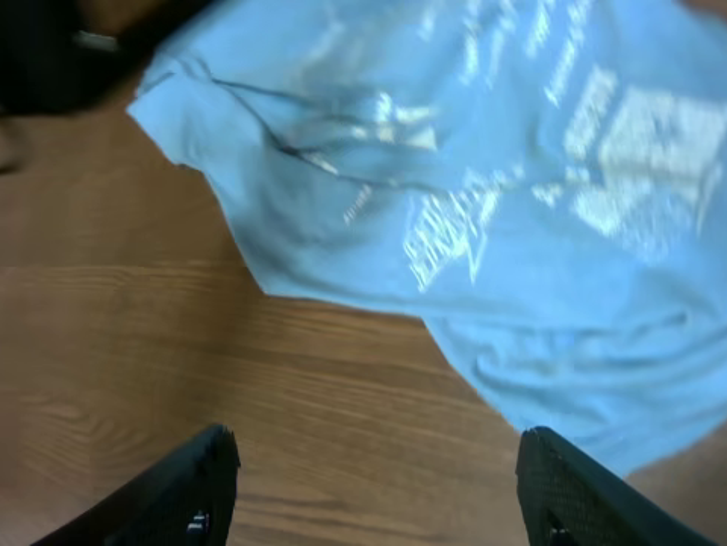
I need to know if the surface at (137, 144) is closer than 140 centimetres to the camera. Yes.
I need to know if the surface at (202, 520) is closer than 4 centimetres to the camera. No.
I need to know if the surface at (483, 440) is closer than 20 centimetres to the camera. No.
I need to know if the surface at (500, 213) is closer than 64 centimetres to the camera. Yes.
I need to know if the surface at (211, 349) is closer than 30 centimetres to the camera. No.
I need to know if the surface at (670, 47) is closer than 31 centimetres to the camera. Yes.
